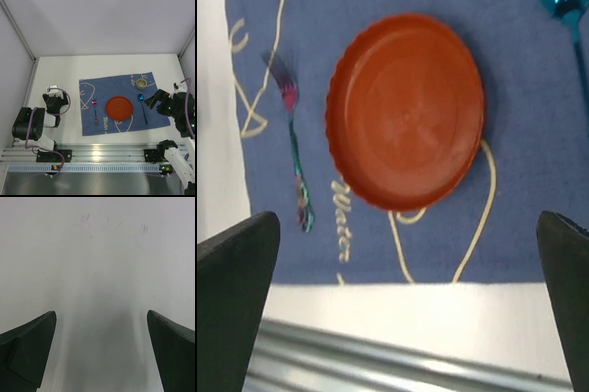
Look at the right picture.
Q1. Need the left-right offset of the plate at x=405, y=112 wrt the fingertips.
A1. left 0.007 metres

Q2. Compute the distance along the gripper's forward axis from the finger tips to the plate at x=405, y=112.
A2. 0.211 metres

